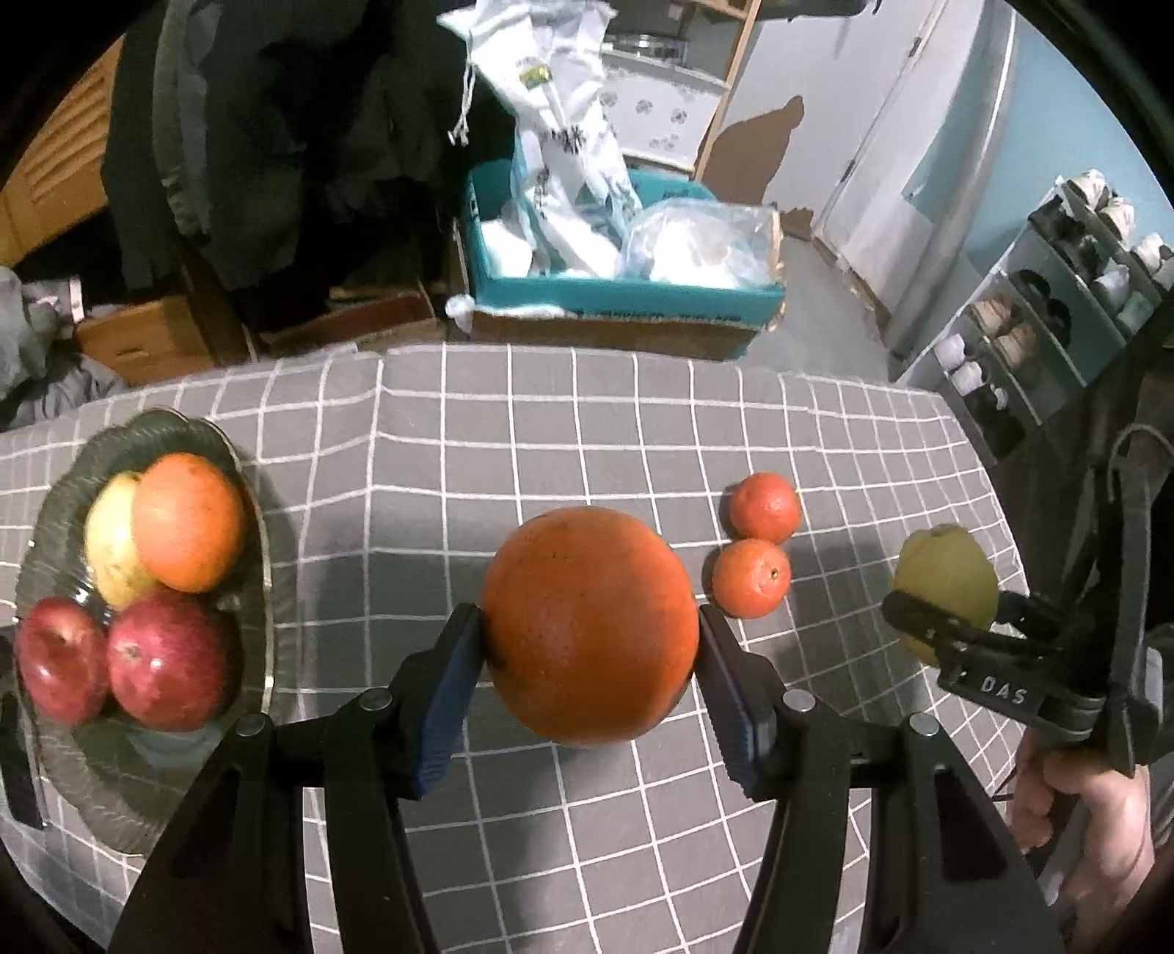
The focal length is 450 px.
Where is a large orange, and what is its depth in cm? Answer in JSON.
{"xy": [588, 607], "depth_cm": 9.2}
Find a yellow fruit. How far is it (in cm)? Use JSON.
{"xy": [943, 568], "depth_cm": 16.9}
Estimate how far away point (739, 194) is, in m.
1.334
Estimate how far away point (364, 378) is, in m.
0.241
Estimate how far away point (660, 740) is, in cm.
20.4
